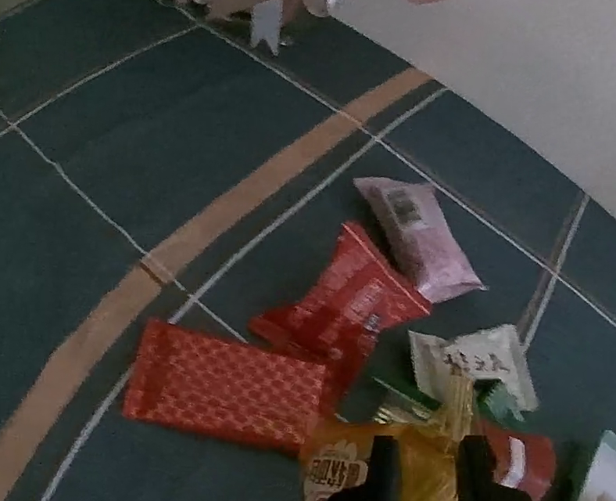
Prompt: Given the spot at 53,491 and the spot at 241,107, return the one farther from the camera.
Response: The spot at 241,107

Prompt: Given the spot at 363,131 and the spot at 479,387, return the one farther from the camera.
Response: The spot at 363,131

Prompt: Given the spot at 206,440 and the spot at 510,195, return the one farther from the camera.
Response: The spot at 510,195

